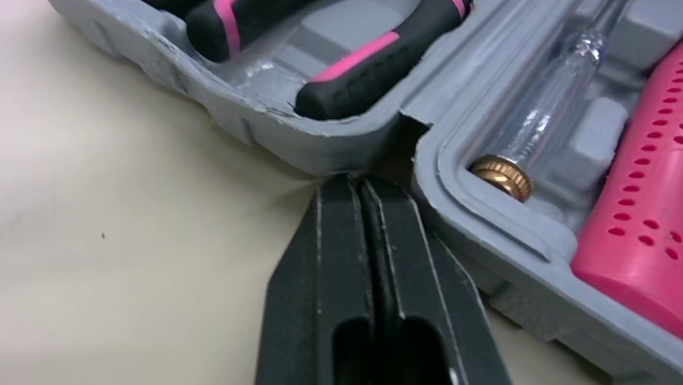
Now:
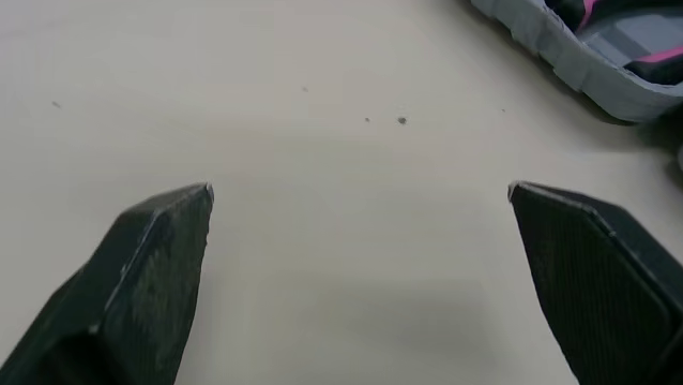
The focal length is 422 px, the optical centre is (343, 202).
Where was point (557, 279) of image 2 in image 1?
on the gripper
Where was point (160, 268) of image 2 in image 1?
on the gripper
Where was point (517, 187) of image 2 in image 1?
on the gripper
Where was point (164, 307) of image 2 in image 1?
on the gripper
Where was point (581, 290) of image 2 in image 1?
on the gripper
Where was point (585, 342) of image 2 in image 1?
on the gripper
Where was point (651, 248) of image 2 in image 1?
on the gripper
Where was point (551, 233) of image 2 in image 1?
on the gripper
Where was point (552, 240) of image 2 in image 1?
on the gripper
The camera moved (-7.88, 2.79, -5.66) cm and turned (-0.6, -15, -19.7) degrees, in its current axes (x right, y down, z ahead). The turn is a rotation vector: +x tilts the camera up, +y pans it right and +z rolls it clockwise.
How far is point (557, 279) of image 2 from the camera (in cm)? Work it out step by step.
Same point in image 1: it moves with the camera, so can't triangulate
Depth by eye ≈ 7.9 cm
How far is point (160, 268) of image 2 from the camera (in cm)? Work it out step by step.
Same point in image 1: it moves with the camera, so can't triangulate
Depth by eye ≈ 6.8 cm
